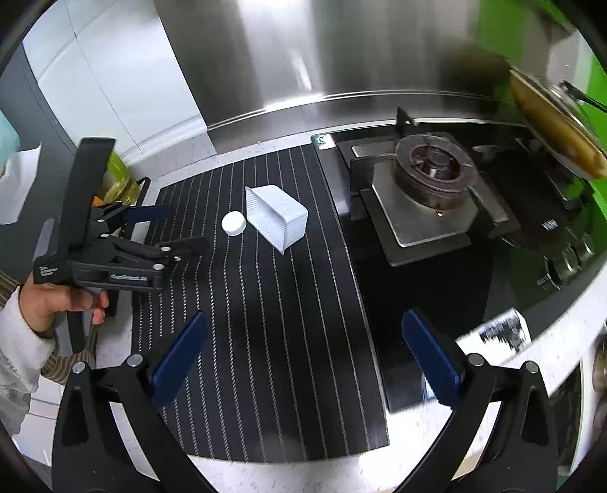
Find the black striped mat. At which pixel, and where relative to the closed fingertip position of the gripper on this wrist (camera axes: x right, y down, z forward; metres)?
(266,341), offset (-0.040, 0.062, 0.094)

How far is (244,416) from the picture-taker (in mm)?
183

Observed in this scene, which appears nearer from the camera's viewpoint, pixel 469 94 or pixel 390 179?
pixel 390 179

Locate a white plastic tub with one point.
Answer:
[277,217]

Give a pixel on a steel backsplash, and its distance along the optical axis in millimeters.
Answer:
[323, 57], 291 millimeters

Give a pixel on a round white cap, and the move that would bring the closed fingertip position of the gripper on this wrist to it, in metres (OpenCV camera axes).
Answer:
[233, 223], offset (-0.092, -0.066, 0.164)

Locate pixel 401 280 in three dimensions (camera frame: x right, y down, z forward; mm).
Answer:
(102, 36, 228)

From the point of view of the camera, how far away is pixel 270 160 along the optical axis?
1.214 feet

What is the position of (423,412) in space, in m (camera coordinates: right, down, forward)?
(0.114, 0.160, 0.159)

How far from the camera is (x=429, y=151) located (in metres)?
0.269

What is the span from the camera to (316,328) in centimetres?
22.3

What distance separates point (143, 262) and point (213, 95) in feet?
1.074

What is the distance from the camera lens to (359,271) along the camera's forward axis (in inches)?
9.56

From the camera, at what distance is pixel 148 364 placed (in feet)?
0.205

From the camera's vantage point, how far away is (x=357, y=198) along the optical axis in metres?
0.293

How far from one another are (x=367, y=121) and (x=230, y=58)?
0.278m

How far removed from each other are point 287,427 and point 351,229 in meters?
0.228

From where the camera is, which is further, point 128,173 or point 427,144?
point 128,173

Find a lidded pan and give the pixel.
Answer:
(558, 125)

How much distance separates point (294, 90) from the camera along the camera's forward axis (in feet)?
1.112

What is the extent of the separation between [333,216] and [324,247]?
0.046 metres

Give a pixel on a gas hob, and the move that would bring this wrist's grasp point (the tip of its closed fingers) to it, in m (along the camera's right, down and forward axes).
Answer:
(429, 190), offset (0.147, -0.102, 0.113)
